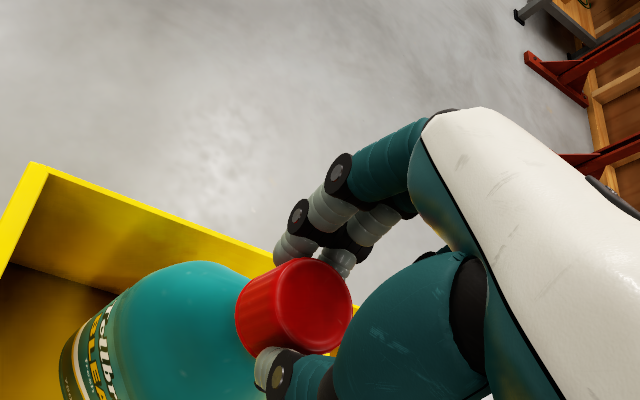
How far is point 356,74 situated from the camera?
1.73 meters

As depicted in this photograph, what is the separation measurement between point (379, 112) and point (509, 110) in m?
0.81

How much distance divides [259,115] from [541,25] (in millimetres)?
2037

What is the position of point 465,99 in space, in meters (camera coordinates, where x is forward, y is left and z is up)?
(2.067, -0.575, 0.397)

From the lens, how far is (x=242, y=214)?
1276 millimetres

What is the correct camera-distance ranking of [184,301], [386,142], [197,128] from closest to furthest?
1. [386,142]
2. [184,301]
3. [197,128]

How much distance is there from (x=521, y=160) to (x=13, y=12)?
130.5 cm

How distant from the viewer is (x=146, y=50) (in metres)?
1.29

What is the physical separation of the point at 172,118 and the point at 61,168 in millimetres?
291

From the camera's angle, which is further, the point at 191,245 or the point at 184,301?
the point at 191,245

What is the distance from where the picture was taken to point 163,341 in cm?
22.5

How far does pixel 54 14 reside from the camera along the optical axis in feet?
3.89

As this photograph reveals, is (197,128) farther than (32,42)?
Yes

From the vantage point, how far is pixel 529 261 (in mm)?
85

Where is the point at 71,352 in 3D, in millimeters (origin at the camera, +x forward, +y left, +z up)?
(327, 155, -95)

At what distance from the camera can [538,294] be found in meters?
0.08

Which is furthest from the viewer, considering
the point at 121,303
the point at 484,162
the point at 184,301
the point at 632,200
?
the point at 632,200

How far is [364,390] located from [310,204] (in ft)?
0.28

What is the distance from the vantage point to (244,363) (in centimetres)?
20.5

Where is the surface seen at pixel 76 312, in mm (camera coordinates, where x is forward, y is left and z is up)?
(455, 212, -98)

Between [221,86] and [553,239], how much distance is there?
4.491 ft

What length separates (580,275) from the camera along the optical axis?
78mm

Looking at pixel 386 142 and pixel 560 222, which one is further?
pixel 386 142
